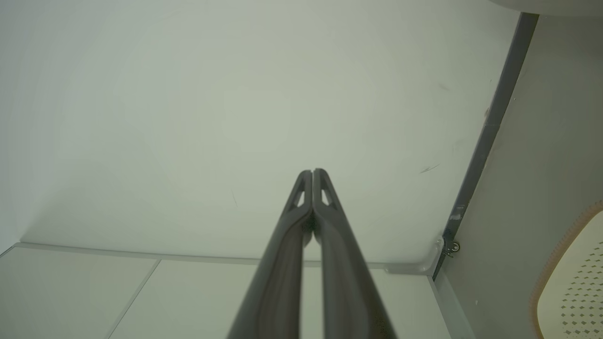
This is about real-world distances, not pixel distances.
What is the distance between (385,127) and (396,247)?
55.3 centimetres

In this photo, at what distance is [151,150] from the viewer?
804 millimetres

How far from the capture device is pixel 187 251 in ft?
3.55

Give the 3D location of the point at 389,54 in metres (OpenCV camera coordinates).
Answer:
(0.236, -0.354, 0.616)

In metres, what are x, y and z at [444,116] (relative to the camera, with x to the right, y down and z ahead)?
(0.432, -0.214, 0.696)

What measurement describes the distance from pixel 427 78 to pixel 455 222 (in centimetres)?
56.7

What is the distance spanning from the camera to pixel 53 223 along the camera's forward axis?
3.404 ft

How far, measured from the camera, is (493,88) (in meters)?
0.65

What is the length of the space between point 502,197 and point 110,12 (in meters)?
1.21

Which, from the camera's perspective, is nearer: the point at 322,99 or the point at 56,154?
the point at 322,99

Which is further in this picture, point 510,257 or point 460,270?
point 460,270

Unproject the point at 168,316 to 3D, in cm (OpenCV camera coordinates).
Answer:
(-51.1, 49.9, 87.8)

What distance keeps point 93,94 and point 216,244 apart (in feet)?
2.29

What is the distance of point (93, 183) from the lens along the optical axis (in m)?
0.90

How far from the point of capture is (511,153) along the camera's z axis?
2.119 feet

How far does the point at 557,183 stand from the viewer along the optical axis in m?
0.51

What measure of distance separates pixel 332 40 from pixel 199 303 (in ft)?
3.39

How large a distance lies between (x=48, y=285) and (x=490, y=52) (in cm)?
183.5

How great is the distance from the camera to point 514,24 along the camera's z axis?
0.56 meters

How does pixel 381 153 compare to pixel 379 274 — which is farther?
pixel 379 274

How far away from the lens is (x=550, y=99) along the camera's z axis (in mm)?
524
